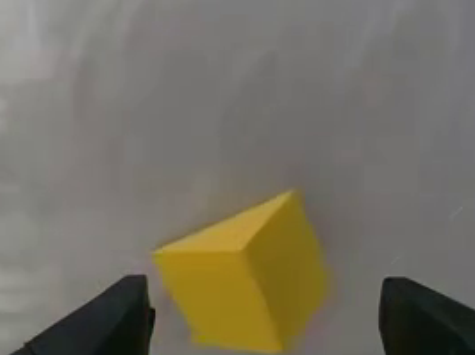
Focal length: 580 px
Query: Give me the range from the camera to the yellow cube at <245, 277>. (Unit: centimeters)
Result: 13.2cm
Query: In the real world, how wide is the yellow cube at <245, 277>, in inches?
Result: 1.5in
